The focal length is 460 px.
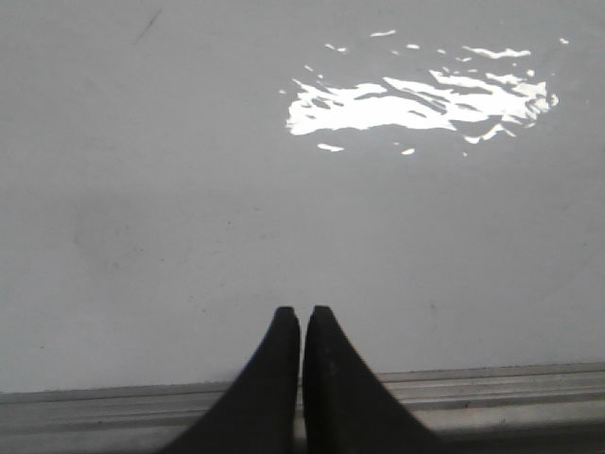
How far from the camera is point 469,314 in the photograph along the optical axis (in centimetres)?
17.4

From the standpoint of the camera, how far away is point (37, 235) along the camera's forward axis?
17.6cm

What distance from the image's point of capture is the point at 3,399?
15.5 cm

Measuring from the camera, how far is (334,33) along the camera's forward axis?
0.19 m

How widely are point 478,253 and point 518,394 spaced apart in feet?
0.17

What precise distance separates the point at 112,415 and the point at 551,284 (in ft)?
0.53

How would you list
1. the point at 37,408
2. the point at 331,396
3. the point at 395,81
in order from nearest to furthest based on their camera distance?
the point at 331,396 < the point at 37,408 < the point at 395,81

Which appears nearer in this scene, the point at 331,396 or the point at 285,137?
the point at 331,396

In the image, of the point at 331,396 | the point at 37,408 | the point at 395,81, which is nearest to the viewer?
the point at 331,396

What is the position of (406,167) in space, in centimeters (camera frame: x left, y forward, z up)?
(-4.1, 18.4, 1.6)

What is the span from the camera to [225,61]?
0.19 meters

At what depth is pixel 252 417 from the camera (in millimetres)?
69

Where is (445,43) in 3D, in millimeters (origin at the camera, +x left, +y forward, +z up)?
(-59, 193, 68)

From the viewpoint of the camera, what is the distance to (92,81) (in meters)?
0.19

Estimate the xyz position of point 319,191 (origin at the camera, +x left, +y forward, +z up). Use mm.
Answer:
(-6, 181, 6)

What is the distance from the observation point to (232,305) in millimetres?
172

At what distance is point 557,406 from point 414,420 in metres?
0.12

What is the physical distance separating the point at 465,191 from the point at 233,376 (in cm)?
11.1

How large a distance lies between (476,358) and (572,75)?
0.12m

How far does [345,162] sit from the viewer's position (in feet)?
0.60

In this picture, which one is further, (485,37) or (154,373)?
(485,37)

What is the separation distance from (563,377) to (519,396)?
20 mm
